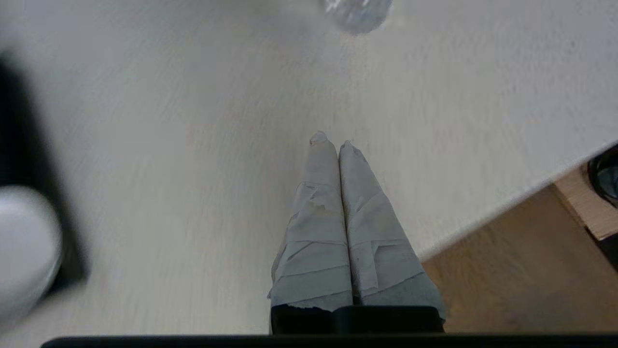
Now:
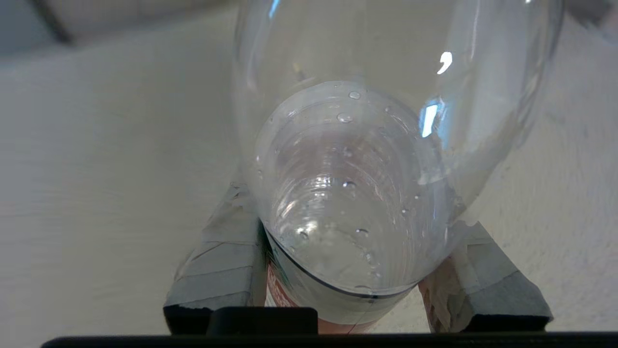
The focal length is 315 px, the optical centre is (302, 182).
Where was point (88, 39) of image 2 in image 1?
out of view
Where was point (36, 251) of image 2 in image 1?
out of view
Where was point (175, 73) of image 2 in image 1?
out of view
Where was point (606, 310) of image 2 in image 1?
[558, 38]
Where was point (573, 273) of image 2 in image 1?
[542, 15]
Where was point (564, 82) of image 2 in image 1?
out of view
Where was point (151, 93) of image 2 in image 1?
out of view
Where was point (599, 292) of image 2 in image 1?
[557, 27]
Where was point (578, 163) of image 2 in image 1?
out of view
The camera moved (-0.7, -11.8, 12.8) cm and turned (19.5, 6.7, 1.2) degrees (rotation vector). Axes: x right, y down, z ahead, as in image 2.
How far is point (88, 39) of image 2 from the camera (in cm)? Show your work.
Match in image 1: out of view, so can't triangulate
Depth by eye ≈ 32.6 cm
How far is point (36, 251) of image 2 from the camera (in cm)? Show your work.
Match in image 1: out of view, so can't triangulate
Depth by eye ≈ 21.6 cm
